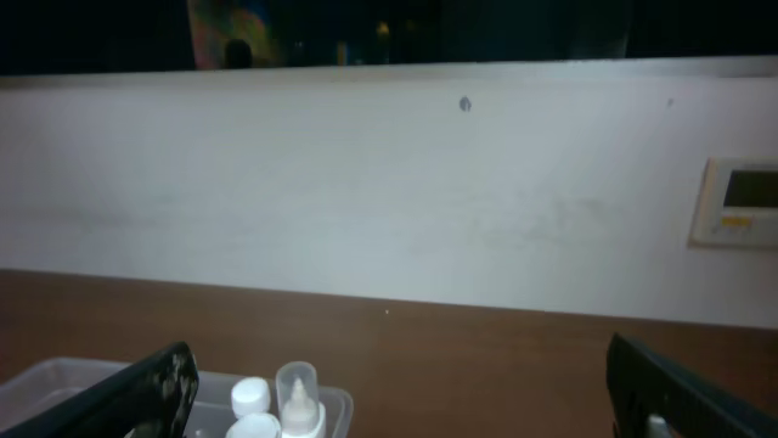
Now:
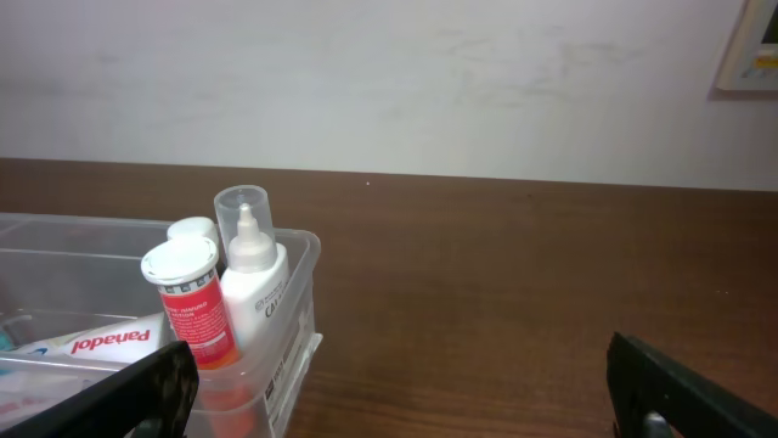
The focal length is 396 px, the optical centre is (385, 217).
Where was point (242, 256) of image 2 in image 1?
[294, 421]
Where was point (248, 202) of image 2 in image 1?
[301, 379]
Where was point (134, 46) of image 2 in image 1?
[193, 188]
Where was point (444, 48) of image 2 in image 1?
[454, 199]
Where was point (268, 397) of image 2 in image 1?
out of view
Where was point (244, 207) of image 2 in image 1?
[299, 385]
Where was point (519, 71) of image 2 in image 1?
[519, 219]
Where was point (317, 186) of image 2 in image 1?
[341, 314]
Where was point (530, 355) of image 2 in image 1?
out of view
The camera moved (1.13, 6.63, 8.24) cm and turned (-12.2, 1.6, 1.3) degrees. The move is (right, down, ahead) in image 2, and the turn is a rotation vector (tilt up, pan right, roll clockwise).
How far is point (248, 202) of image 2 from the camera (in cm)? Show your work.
Match in image 1: (301, 379)
Lens distortion: small
With the camera's turn undone = (301, 379) rotated by (12.2, -1.6, -1.3) degrees = (297, 290)
Disparity in y = 290 − 202 = 88 px
Pixels from centre = 290 − 217 = 73 px
Depth = (focal length × move down − pixels from centre × move ahead) ÷ disparity = (396 × 6.63 − 73 × 8.24) ÷ 88 = (2625.48 − 601.52) ÷ 88 = 2023.96 ÷ 88 = 23.0 cm
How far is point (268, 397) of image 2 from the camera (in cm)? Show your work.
Match in image 1: out of view, so can't triangulate
Depth by eye ≈ 21.5 cm
